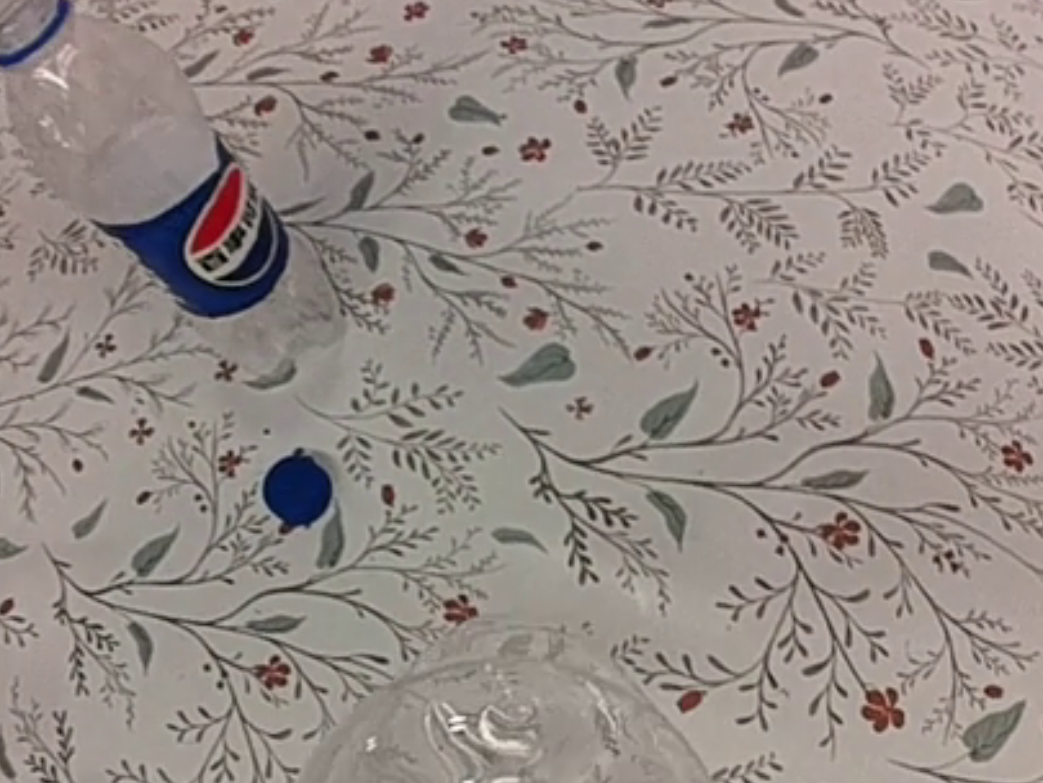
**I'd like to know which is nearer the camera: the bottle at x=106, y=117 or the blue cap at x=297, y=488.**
The bottle

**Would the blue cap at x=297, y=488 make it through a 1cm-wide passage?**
No

